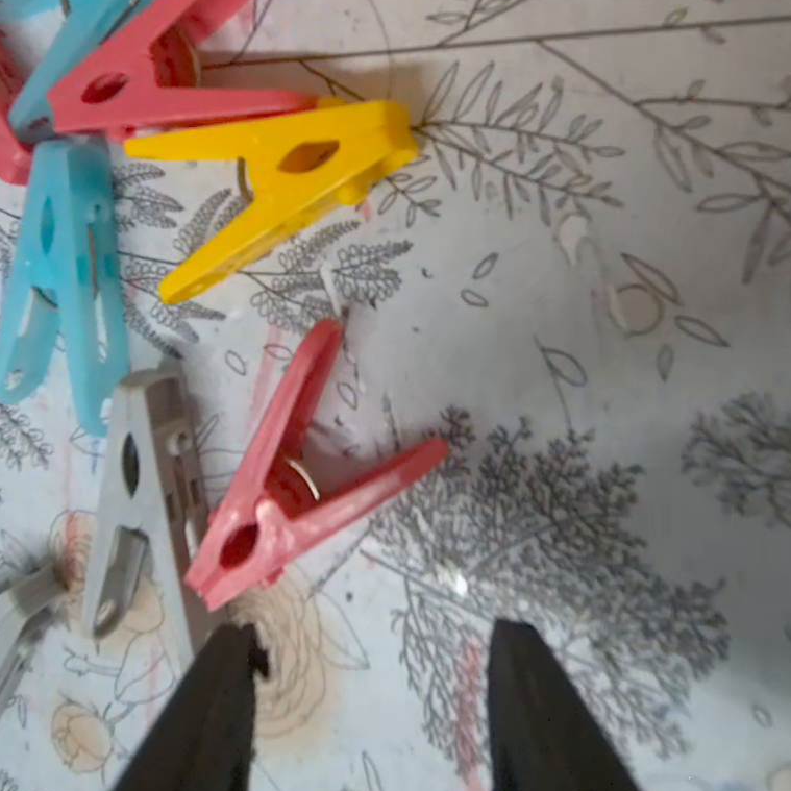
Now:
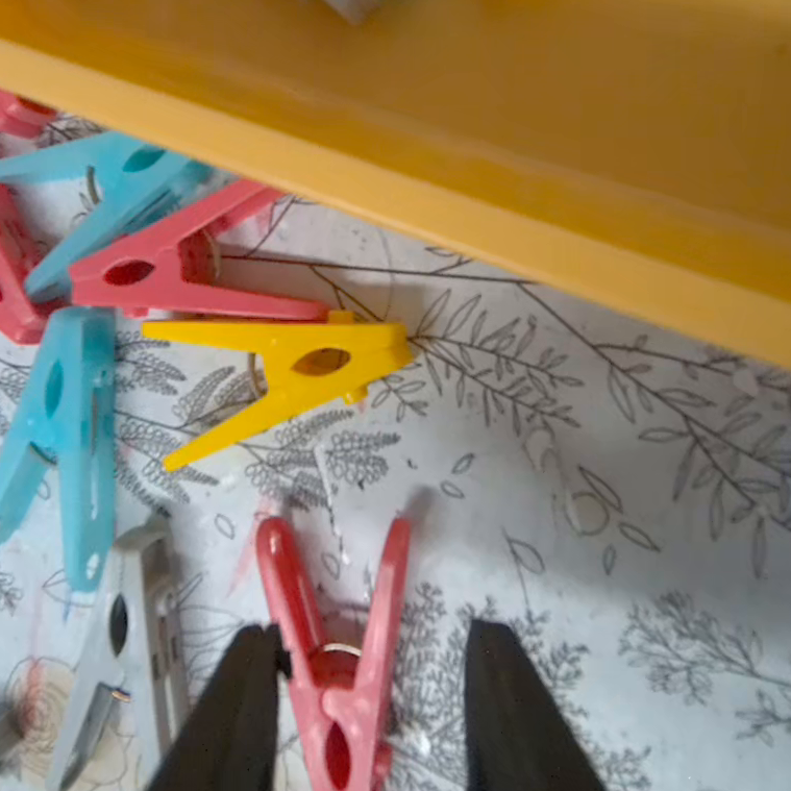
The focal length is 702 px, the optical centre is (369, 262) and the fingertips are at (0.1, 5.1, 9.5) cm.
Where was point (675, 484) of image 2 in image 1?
[746, 261]
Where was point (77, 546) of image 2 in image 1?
[86, 387]
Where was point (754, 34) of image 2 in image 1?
out of view
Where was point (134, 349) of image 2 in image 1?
[131, 184]
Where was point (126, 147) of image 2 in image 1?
out of view
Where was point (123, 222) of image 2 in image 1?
[95, 33]
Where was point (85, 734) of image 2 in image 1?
[116, 581]
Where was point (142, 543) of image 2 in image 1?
[147, 381]
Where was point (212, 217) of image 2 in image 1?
[183, 8]
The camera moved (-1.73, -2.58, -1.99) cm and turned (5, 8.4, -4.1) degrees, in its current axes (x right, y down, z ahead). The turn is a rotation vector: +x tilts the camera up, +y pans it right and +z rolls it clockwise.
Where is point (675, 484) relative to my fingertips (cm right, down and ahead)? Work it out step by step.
Match in image 1: (746, 261)
Lens distortion: small, but non-square pixels can throw off triangulation
Estimated depth ≈ 13.1 cm
Right of the camera ≈ 5.7 cm
Down from the camera ≈ 3.9 cm
Offset = (right, down, depth) - fingertips = (5.7, 3.9, 13.1) - (0.1, 5.1, 9.5) = (5.6, -1.2, 3.6) cm
Would closing now pinch that exact spot? no
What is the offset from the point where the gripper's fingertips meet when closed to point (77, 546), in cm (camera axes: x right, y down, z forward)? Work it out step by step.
Match in image 1: (86, 387)
Lens distortion: small
With the camera's turn undone = (86, 387) rotated by (-5, -8.4, 4.1) degrees = (-61, 437)
Parallax in x = -61 - 77 = -138 px
Pixels from centre = -61 - 369 = -430 px
Depth = (focal length × move right - pixels from centre × move ahead) / parallax = (702 × (-1.73) - (-430) × (-1.99)) / (-138) = (-1214.46 - 855.7) / (-138) = -2070.16 / (-138) = 15.0 cm
Right of the camera ≈ -6.2 cm
Down from the camera ≈ 5.7 cm
Offset = (right, down, depth) - fingertips = (-6.2, 5.7, 15.0) - (0.1, 5.1, 9.5) = (-6.3, 0.6, 5.5) cm
Would closing now pinch that exact spot? no
